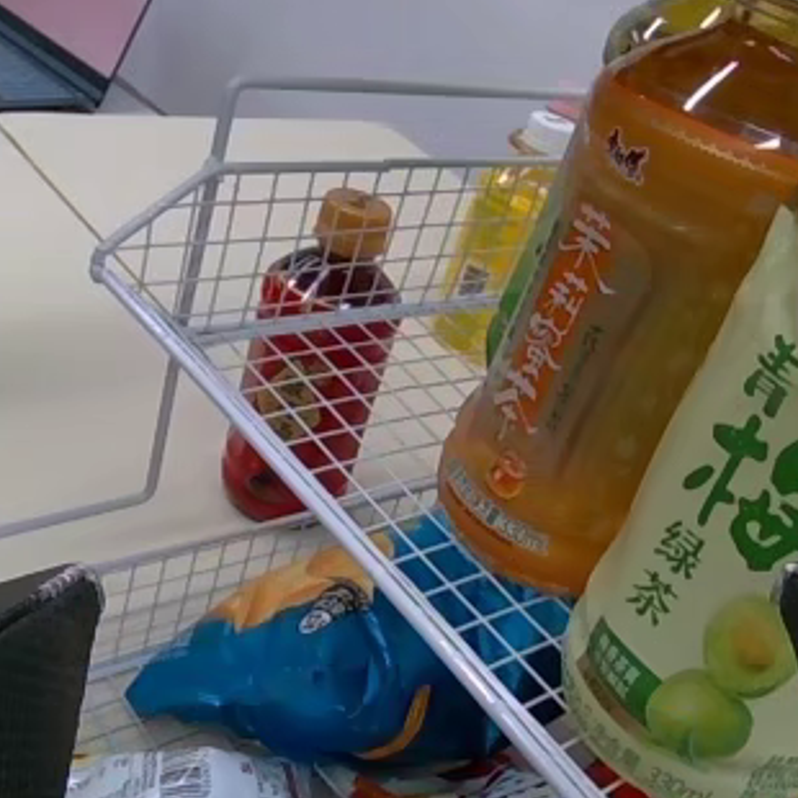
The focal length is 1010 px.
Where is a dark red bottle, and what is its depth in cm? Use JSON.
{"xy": [307, 382], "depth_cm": 39.7}
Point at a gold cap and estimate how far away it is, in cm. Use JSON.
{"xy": [353, 217], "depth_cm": 40.6}
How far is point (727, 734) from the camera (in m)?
0.190
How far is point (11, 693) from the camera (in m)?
0.076
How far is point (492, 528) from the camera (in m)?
0.244
